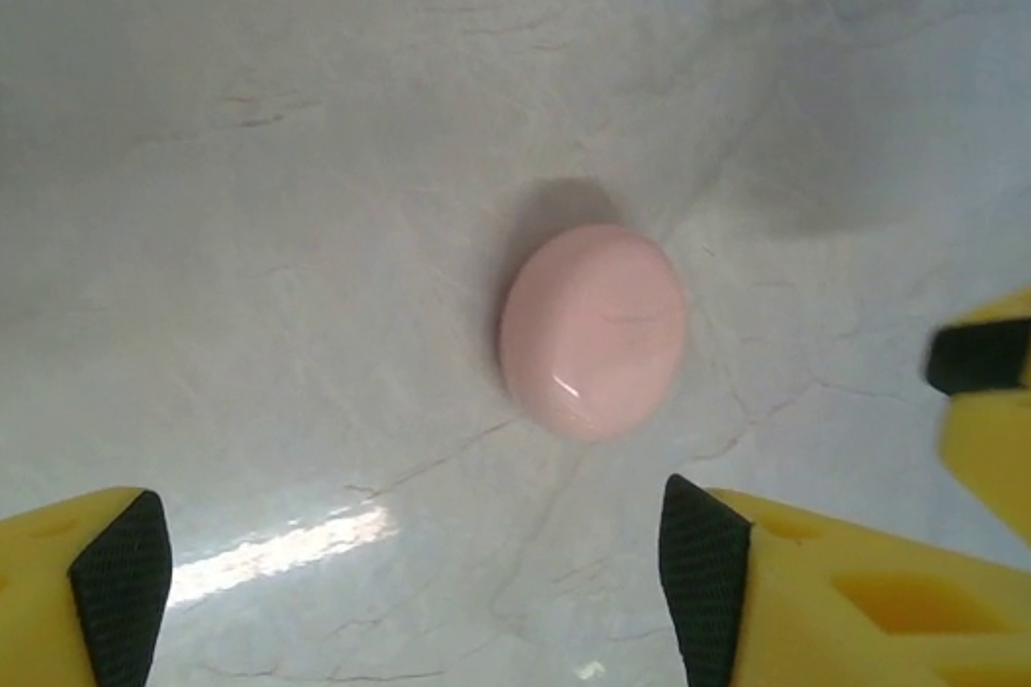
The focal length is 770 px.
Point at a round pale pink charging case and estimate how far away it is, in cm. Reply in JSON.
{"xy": [593, 316], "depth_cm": 16.4}
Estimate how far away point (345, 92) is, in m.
0.149
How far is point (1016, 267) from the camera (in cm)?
34.0
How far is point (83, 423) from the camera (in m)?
0.128
